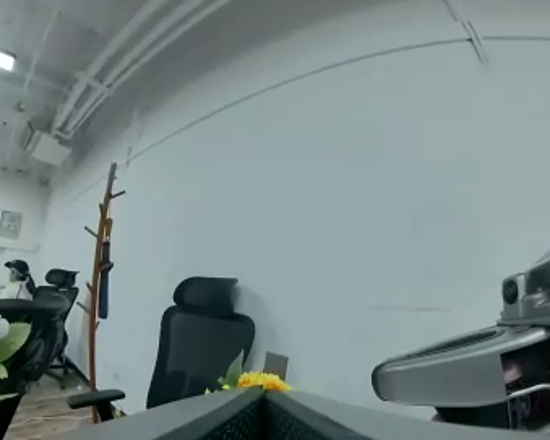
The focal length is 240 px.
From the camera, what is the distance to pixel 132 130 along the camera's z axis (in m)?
2.102

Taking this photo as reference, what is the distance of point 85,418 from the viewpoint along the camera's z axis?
3.824 feet

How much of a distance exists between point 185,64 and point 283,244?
1.870m

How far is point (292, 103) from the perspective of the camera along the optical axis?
115.1cm

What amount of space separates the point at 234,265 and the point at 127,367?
1.218 m

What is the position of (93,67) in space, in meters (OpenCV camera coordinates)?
(-1.441, -1.303, 1.601)

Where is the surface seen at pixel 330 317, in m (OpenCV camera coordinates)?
(0.198, 0.340, 0.806)

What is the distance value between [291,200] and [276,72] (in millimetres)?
776

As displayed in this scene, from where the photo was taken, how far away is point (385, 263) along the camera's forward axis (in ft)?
2.517

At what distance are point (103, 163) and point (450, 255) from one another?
3037 millimetres

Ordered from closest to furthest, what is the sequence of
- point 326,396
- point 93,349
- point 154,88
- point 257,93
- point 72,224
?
1. point 326,396
2. point 93,349
3. point 257,93
4. point 154,88
5. point 72,224

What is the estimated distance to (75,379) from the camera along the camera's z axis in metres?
1.666

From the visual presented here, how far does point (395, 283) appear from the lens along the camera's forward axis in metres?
0.733

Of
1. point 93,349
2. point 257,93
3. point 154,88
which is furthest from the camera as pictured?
point 154,88

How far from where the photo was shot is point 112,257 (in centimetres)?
175.6

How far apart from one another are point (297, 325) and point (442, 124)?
0.919 metres

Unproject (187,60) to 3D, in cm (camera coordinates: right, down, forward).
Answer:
(-72.3, -137.5, 188.9)

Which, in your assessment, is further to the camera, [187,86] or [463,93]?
[187,86]

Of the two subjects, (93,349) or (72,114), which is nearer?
(93,349)

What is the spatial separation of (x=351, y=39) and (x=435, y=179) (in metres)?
0.839

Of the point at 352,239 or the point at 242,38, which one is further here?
the point at 242,38

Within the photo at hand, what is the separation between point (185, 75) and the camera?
5.957 feet

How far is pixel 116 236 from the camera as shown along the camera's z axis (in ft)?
5.903
